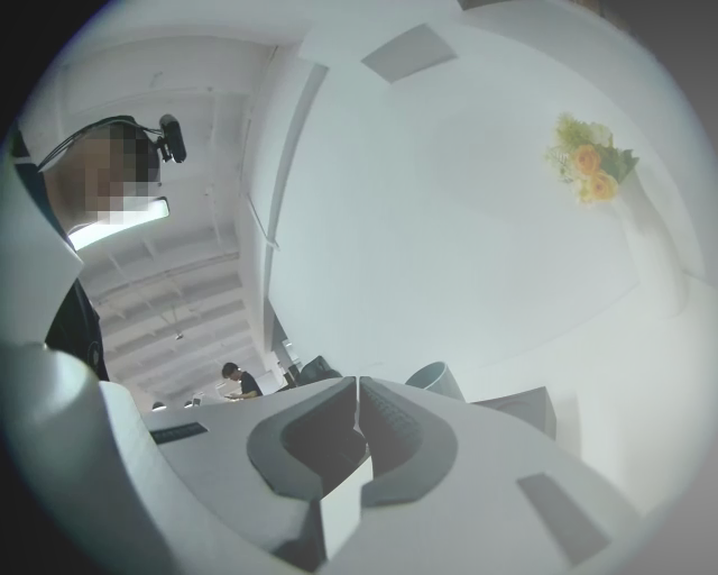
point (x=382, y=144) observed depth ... 0.450 meters
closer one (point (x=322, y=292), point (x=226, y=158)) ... point (x=322, y=292)
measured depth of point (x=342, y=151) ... 0.565 meters
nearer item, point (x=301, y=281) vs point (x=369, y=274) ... point (x=369, y=274)
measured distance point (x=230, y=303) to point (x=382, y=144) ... 5.099 meters
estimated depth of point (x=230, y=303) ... 3.966 meters
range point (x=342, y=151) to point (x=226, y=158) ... 1.610 meters
